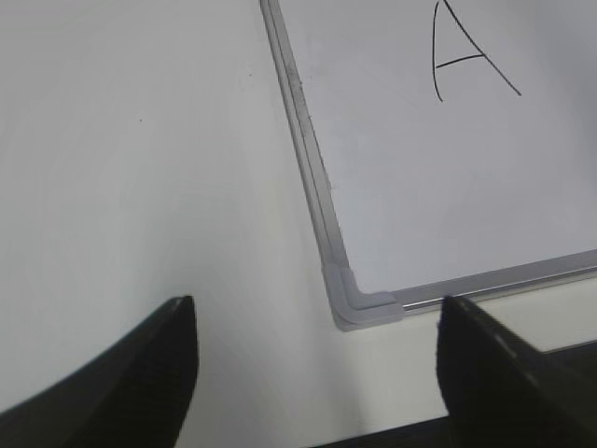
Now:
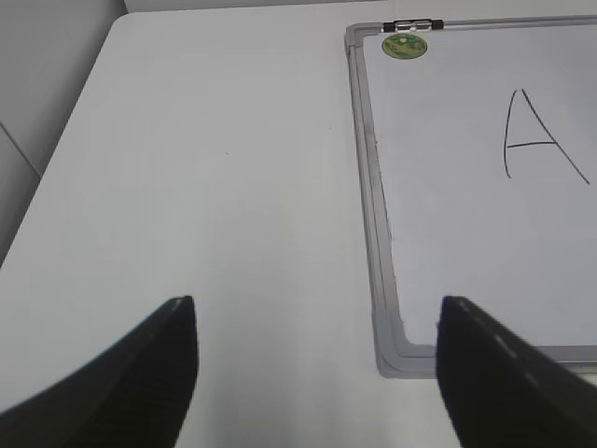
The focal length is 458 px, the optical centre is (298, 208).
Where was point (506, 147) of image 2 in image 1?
[435, 67]
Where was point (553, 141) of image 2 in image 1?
[481, 53]
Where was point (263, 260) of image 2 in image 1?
[201, 235]
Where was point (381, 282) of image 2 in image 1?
[326, 235]
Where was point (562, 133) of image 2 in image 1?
[488, 43]
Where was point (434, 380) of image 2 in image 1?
[390, 325]
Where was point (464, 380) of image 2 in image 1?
on the gripper
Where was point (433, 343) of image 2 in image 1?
[385, 289]
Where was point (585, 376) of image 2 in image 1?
[534, 292]
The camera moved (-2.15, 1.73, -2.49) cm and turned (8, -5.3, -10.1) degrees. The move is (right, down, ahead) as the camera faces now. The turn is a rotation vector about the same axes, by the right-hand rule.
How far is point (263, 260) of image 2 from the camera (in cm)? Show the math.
In image 1: (201, 235)
Lens distortion: small
Without the rotation = (201, 235) rotated by (-8, 5.3, 10.1) degrees = (234, 285)
Parallax in x = 234 - 263 = -29 px
Pixels from centre = 234 - 298 = -64 px
Depth = (focal length · move right - pixels from centre · move ahead) / parallax = (458 · (-2.15) - (-64) · (-2.49)) / (-29) = (-984.7 - 159.36) / (-29) = -1144.06 / (-29) = 39.5 cm
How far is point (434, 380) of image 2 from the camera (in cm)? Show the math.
In image 1: (390, 325)
Lens distortion: small
Without the rotation = (390, 325) rotated by (-8, 5.3, 10.1) degrees = (411, 419)
Parallax in y = 419 - 380 = 39 px
Pixels from centre = 419 - 208 = 211 px
Depth = (focal length · move down - pixels from centre · move ahead) / parallax = (458 · 1.73 - 211 · (-2.49)) / 39 = (792.34 - (-525.39)) / 39 = 1317.73 / 39 = 33.8 cm
